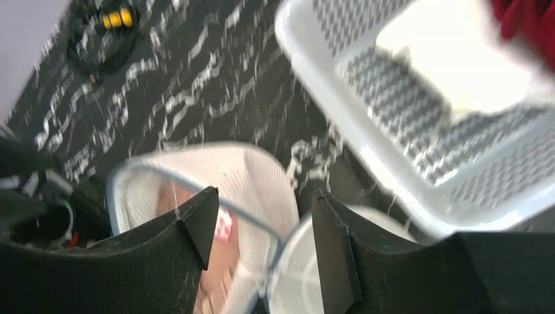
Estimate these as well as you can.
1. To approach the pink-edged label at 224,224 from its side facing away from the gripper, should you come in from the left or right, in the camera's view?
left
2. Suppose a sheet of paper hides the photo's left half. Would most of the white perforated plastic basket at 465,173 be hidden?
no
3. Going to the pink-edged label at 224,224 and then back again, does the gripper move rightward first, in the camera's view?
no
